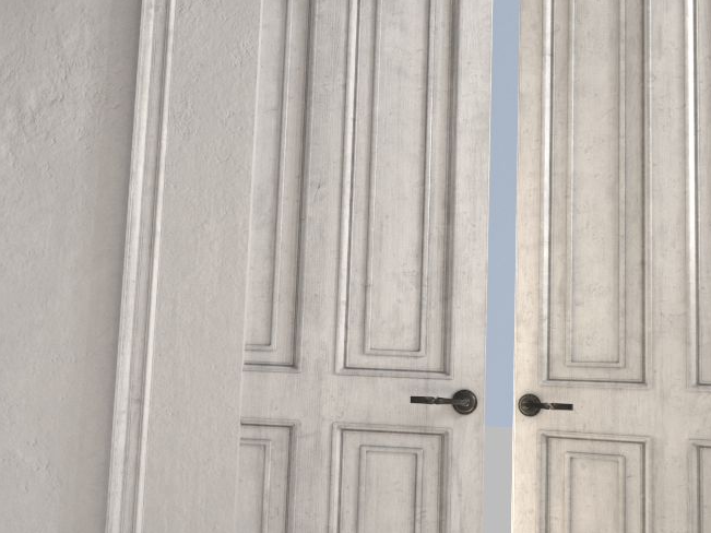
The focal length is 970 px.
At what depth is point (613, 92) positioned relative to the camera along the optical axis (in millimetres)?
3500

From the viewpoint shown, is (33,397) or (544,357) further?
(544,357)

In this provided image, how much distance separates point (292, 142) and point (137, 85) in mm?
568

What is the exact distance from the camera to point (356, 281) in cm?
322

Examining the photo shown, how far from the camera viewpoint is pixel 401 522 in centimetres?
310

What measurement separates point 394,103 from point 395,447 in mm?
1144

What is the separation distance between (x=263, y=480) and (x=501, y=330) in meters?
41.4

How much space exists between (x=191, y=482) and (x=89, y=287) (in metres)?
0.74

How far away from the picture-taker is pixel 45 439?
319cm

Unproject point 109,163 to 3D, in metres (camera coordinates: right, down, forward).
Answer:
(-0.85, -0.36, 3.31)

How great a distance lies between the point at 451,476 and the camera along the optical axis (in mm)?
3085

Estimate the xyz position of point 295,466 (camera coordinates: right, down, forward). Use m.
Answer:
(-0.19, 0.65, 3.12)

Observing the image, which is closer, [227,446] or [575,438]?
[227,446]

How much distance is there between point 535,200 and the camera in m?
3.56

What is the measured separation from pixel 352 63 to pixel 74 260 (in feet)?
3.82

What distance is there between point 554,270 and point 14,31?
212 cm

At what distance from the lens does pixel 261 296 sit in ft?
10.6

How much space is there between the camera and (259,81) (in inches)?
132

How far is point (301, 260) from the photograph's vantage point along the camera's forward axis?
322 centimetres

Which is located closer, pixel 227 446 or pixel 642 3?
pixel 227 446

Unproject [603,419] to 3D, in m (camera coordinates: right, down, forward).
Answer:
(0.83, 0.52, 3.34)
